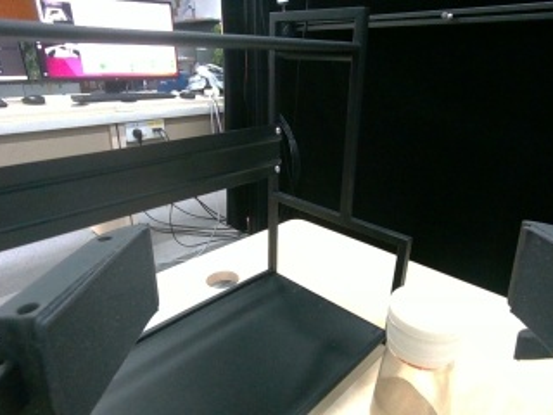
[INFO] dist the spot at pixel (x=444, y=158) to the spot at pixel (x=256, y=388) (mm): 988
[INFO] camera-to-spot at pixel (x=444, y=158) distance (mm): 1122
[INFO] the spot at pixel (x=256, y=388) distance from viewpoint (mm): 359
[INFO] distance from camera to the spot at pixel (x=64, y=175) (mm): 309
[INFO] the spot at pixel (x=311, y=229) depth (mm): 707
